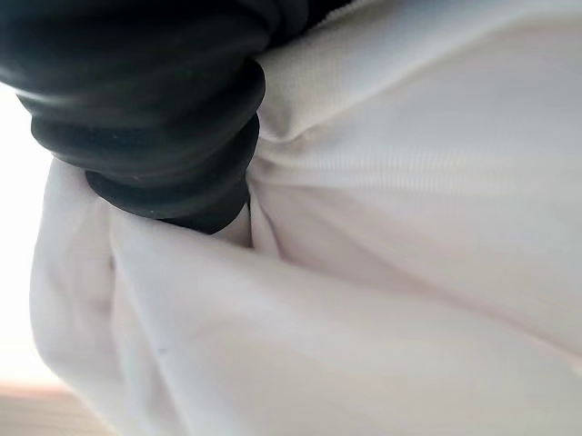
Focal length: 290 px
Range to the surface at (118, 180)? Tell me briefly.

Roughly 7.1 centimeters.

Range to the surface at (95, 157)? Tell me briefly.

Roughly 6.8 centimeters.

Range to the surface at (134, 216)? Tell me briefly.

Roughly 7.4 centimeters.

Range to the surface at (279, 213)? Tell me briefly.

Roughly 9.2 centimeters.

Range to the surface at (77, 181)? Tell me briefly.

Roughly 7.8 centimeters.

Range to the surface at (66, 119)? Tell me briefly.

Roughly 6.3 centimeters.

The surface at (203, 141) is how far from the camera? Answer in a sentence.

It's 6.5 centimeters away.

